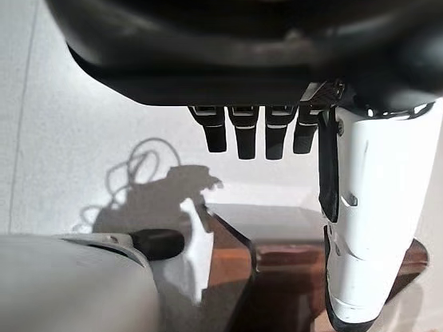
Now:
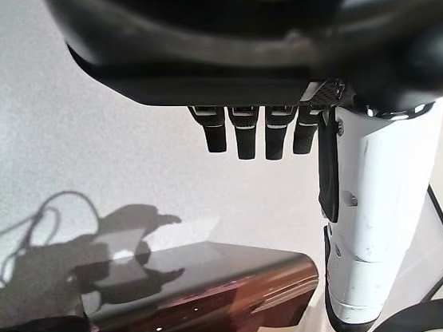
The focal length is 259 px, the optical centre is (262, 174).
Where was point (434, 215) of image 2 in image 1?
out of view
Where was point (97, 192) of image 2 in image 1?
hidden
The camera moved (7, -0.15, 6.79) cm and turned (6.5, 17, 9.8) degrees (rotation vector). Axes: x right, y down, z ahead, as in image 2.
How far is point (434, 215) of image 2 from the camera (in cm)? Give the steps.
Same point in image 1: out of view, so can't triangulate
Depth by eye ≈ 140.3 cm
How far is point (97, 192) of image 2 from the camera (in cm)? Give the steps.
Same point in image 1: hidden, so can't triangulate
Depth by eye ≈ 52.4 cm
